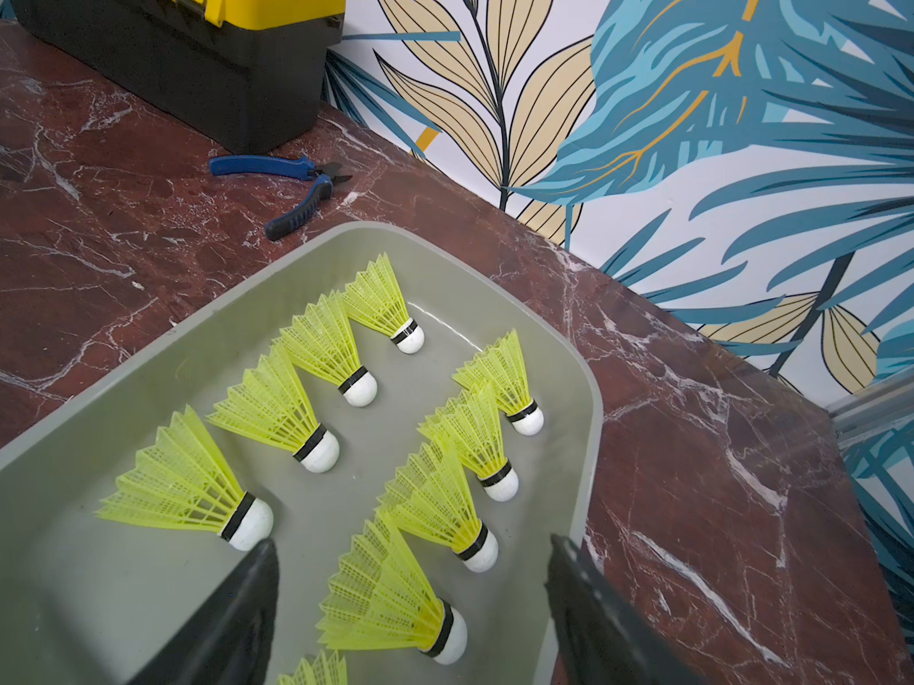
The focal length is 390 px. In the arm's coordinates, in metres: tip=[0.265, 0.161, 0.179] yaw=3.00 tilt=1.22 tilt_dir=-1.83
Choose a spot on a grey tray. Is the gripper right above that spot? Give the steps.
Grey tray: pixel (31, 593)
Where the gripper would land: (329, 636)
Offset right in the image ~ -0.143 m
Offset up in the image ~ 0.011 m
Image right, in the arm's axes = (cos(yaw), sin(yaw)) = (cos(3.00), sin(3.00)) = (-0.990, 0.141)
Image up, in the arm's axes = (-sin(yaw), cos(yaw)) = (-0.141, -0.990)
Move = offset right * image right + offset up * image up = -0.143 * (-0.990, 0.141) + 0.011 * (-0.141, -0.990) = (0.140, -0.031) m
Target = tip + move = (0.265, 0.161) + (0.140, -0.031) = (0.405, 0.130) m
Length of the move = sqrt(0.140**2 + (-0.031)**2) = 0.143 m
Lined up (within 0.02 m)? 0.143 >= 0.02, so no
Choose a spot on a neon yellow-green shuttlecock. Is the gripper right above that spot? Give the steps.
Neon yellow-green shuttlecock: pixel (267, 412)
Where the gripper would land: (329, 636)
Offset right in the image ~ -0.057 m
Offset up in the image ~ 0.099 m
Image right, in the arm's axes = (cos(yaw), sin(yaw)) = (cos(3.00), sin(3.00)) = (-0.990, 0.141)
Image up, in the arm's axes = (-sin(yaw), cos(yaw)) = (-0.141, -0.990)
Move = offset right * image right + offset up * image up = -0.057 * (-0.990, 0.141) + 0.099 * (-0.141, -0.990) = (0.042, -0.106) m
Target = tip + move = (0.265, 0.161) + (0.042, -0.106) = (0.307, 0.055) m
Length of the move = sqrt(0.042**2 + (-0.106)**2) = 0.114 m
Lined up (within 0.02 m)? 0.114 >= 0.02, so no
